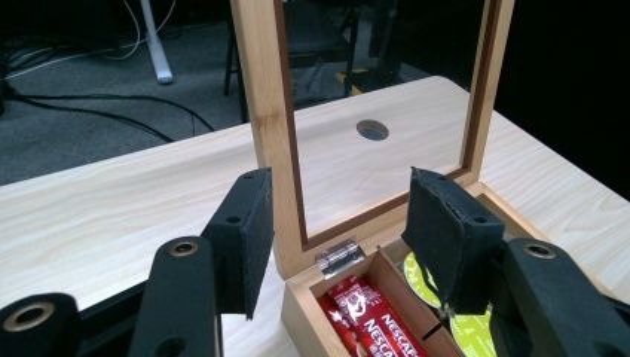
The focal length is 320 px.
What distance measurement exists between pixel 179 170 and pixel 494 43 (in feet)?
1.14

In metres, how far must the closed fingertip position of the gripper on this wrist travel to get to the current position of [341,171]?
0.12

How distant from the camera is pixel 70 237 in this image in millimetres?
311

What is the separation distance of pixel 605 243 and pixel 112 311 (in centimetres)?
52.1

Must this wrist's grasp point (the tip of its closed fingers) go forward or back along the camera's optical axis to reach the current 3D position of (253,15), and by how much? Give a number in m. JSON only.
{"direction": "forward", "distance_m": 0.040}

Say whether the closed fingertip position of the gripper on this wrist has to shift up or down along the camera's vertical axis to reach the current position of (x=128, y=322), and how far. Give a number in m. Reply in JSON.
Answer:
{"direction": "down", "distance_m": 0.021}

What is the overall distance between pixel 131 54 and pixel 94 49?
0.18 meters

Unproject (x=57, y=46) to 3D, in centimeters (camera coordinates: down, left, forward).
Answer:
(-68.1, 133.2, 165.3)

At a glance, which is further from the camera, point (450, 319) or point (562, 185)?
point (562, 185)

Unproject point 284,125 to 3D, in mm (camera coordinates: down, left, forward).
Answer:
(-31, 18, 187)

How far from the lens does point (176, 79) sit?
160.3 centimetres

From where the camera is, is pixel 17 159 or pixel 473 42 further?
pixel 17 159

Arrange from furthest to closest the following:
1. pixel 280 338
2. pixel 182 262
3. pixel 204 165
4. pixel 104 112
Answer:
pixel 104 112, pixel 204 165, pixel 280 338, pixel 182 262

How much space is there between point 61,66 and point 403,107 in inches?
75.10

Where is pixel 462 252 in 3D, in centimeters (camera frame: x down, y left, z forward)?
(1.7, -3.4, 7.5)

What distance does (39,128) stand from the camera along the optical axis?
1255mm

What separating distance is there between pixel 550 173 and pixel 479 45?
1.042 feet

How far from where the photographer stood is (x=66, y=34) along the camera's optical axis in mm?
1478

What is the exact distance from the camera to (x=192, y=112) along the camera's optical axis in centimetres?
144.5

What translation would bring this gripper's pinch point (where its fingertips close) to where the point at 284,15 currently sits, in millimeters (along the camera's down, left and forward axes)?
(-90, 25, 49)

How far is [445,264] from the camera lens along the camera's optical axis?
8.2 centimetres

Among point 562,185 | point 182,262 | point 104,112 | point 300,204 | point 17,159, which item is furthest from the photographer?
point 104,112

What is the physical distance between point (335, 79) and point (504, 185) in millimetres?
355

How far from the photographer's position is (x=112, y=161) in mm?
383

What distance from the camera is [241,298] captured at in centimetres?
7.7

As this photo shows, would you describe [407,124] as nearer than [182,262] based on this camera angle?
No

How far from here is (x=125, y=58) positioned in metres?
1.67
